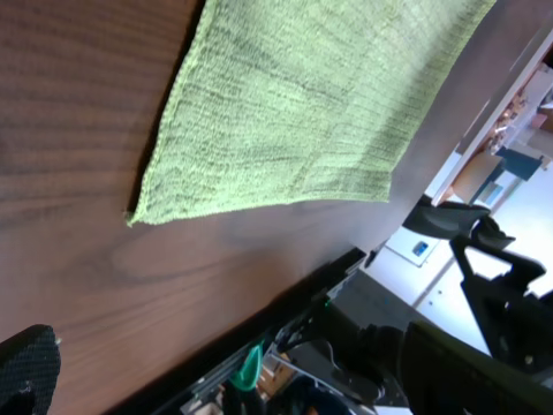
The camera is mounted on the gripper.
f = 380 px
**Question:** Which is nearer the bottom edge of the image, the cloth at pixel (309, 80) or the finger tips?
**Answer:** The finger tips are nearer the bottom of the image than the cloth at pixel (309, 80).

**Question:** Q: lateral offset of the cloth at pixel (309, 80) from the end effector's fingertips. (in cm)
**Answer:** 4.9 cm to the right, approximately.

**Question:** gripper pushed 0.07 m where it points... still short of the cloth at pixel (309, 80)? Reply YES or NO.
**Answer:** YES

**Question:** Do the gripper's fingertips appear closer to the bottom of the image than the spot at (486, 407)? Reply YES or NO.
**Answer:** NO.

